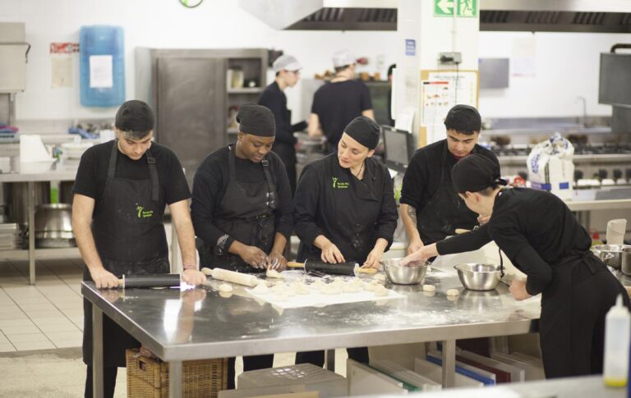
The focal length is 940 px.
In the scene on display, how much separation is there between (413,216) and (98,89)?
719 cm

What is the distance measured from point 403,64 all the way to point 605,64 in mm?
2422

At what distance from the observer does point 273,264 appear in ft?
14.8

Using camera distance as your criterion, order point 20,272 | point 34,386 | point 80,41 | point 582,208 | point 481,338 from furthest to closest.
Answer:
point 80,41 > point 20,272 > point 582,208 > point 34,386 > point 481,338

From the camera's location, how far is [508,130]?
11992 millimetres

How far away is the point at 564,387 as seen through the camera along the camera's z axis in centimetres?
243

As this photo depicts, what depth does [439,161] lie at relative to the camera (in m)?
4.90

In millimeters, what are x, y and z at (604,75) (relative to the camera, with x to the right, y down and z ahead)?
(2438, -1047, 7961)

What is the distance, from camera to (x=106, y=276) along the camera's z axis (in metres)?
4.04

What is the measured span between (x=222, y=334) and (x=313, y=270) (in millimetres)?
1158

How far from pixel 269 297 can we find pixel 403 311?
581mm

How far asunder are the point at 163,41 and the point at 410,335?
8767mm

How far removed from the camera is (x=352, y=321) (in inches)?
140

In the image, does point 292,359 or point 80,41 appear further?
point 80,41

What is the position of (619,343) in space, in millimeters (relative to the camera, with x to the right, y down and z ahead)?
(748, 356, 2318)

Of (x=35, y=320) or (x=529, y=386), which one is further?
(x=35, y=320)

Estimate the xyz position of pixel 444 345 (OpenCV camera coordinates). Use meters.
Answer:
(0.49, 0.56, 3.62)

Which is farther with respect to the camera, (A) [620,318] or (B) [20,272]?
(B) [20,272]

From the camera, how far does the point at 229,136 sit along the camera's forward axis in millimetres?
11375

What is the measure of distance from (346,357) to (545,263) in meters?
2.58

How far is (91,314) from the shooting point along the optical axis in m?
4.27

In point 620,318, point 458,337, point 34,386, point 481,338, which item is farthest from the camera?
point 34,386

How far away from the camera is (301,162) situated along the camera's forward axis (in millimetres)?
9555
